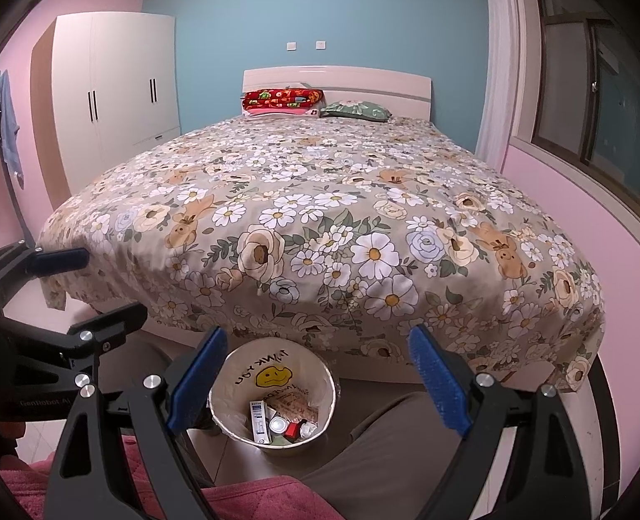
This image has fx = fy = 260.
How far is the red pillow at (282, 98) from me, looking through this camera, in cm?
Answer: 166.5 centimeters
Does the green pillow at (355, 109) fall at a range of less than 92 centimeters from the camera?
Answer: no
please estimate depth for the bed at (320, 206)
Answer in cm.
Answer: 44.2 centimeters
